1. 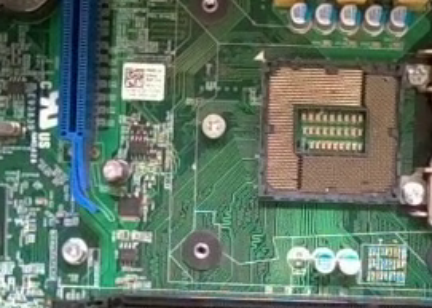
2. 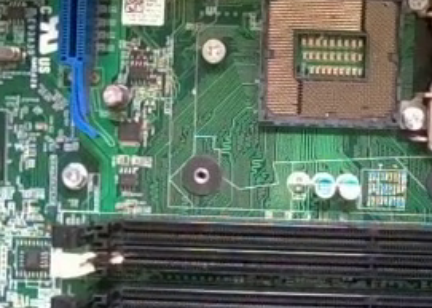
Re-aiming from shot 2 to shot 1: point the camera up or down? Up
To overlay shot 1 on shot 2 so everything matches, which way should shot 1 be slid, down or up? Up
